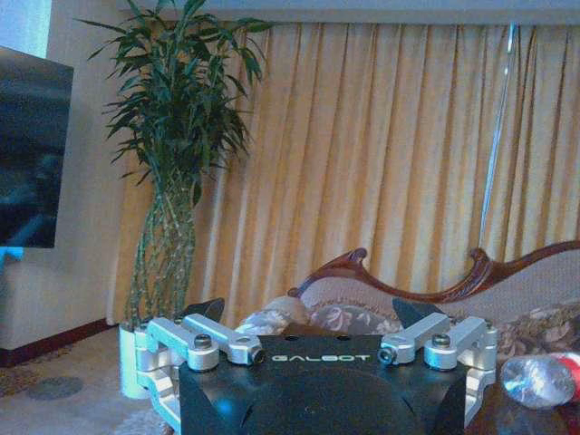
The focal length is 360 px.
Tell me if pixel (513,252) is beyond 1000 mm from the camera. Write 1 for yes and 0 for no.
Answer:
1
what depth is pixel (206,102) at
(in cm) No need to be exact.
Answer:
168 cm.
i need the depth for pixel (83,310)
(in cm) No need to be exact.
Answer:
245 cm.
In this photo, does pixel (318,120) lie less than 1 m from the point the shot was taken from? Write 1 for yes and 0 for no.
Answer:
0
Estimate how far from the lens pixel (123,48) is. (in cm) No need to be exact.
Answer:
201 cm.
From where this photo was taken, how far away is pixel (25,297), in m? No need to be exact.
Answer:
2.02 m.
